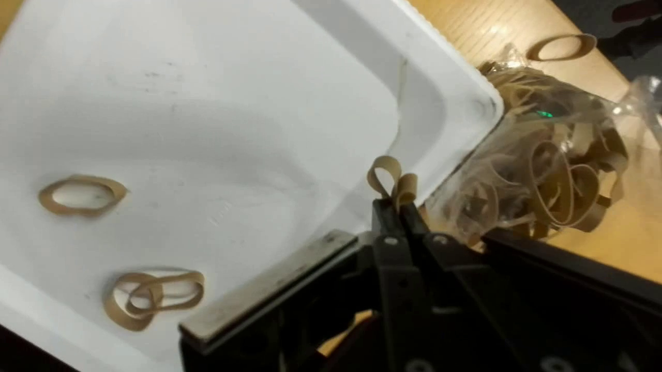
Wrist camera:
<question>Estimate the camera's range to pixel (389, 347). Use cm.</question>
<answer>around 7.4 cm</answer>
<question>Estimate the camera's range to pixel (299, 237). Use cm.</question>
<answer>around 26.6 cm</answer>
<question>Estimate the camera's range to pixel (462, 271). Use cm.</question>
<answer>around 10.1 cm</answer>
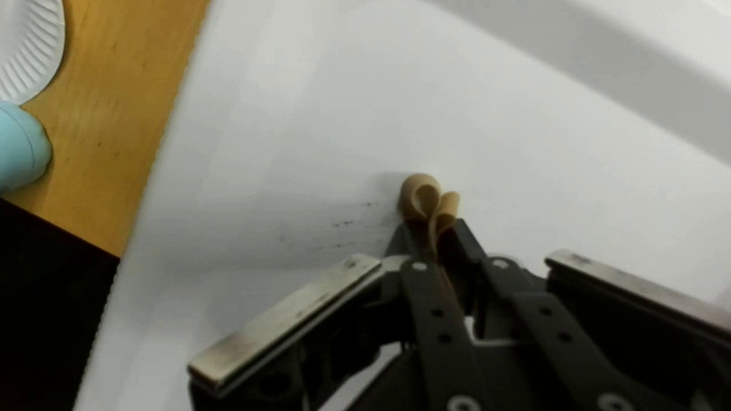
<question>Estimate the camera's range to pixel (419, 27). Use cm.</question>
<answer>around 14.5 cm</answer>
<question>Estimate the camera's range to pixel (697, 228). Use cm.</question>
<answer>around 16.0 cm</answer>
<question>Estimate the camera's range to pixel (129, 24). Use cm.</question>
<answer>around 30.2 cm</answer>
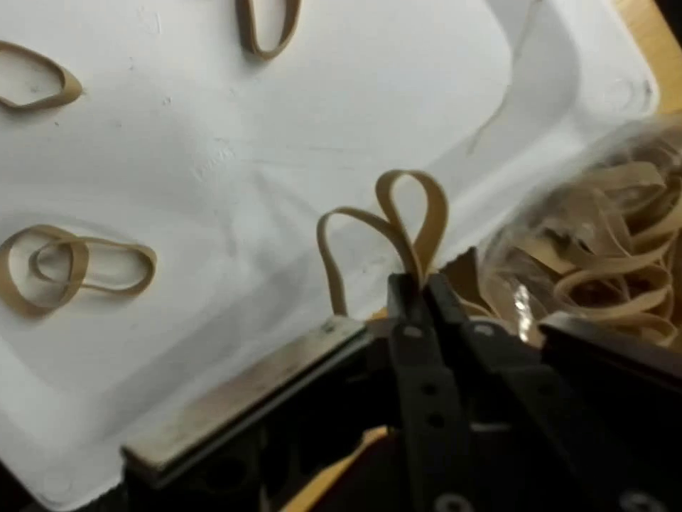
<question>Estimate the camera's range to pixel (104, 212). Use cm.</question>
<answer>around 23.9 cm</answer>
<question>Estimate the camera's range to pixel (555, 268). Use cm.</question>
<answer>around 24.9 cm</answer>
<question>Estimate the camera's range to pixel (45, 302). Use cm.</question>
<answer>around 24.7 cm</answer>
